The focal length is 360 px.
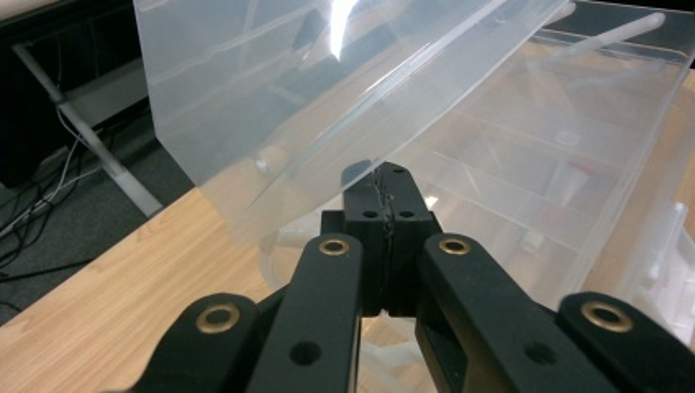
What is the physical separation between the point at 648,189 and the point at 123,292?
1.698ft

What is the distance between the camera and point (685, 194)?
0.335m

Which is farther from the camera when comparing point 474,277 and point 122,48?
point 122,48

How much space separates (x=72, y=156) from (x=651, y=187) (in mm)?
2034

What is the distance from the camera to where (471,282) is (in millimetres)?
67

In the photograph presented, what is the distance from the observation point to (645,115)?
0.403 m

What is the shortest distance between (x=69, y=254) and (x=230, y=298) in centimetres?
155.9

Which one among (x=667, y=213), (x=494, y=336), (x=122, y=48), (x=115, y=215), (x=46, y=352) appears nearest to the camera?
(x=494, y=336)

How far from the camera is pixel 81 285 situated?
1.151 ft

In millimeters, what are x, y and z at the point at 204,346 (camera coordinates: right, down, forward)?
(-22, 23, 54)

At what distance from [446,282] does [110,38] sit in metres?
1.943

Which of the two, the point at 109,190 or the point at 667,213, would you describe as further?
the point at 109,190

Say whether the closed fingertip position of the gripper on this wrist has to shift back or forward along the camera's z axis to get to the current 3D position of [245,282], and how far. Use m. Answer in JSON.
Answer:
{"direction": "forward", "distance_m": 0.219}

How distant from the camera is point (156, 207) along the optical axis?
134.3cm

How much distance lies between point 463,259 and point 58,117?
1969 mm

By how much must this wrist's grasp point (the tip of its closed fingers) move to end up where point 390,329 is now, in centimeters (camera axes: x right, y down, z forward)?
(2.4, 10.4, 17.0)

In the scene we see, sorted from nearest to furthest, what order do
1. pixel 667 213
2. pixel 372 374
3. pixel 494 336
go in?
pixel 494 336
pixel 667 213
pixel 372 374

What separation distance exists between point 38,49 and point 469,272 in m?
1.830

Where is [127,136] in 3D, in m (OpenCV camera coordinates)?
(-1.092, -0.298, 1.749)

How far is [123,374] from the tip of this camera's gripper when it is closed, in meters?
0.295

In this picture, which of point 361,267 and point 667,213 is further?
point 667,213

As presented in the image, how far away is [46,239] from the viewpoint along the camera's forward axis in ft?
4.357

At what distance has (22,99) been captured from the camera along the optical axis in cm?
145.5

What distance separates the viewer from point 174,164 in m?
1.558

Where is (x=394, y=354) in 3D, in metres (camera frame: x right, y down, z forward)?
(0.035, 0.120, 0.269)

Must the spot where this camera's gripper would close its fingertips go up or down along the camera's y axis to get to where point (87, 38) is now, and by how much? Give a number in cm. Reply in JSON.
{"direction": "up", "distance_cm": 66.1}

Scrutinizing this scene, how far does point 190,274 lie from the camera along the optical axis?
344 millimetres
